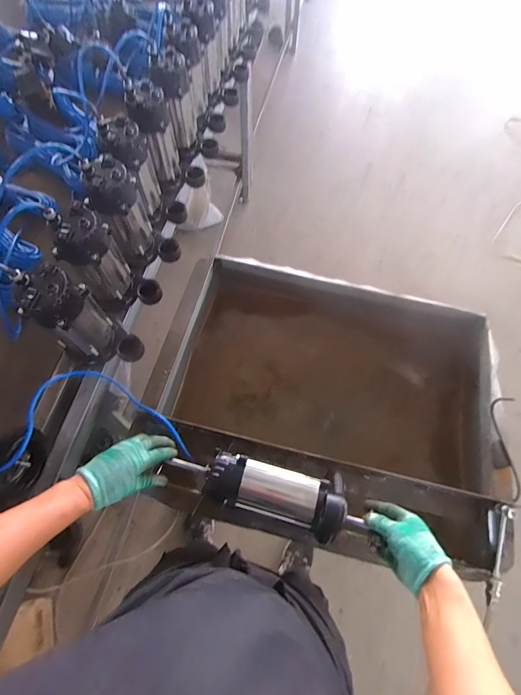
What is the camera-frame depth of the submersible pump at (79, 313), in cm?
65.5
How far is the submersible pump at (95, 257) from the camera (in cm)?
70.6
